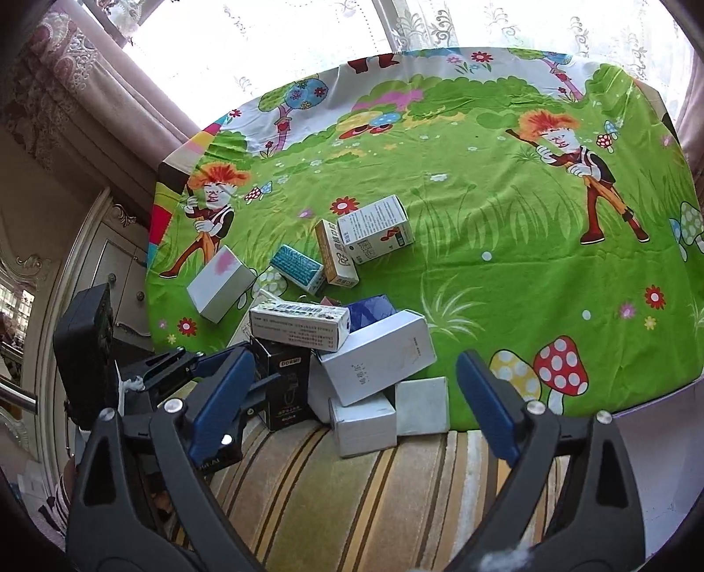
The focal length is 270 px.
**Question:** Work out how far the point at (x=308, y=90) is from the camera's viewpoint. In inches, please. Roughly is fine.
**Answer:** 19

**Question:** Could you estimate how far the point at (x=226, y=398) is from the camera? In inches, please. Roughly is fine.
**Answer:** 3

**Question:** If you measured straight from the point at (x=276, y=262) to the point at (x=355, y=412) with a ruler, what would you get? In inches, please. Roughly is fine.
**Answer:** 8

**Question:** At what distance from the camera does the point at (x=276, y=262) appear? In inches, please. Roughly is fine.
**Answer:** 12

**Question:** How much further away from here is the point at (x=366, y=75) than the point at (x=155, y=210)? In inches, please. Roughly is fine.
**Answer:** 3

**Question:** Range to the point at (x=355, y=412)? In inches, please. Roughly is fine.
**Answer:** 7

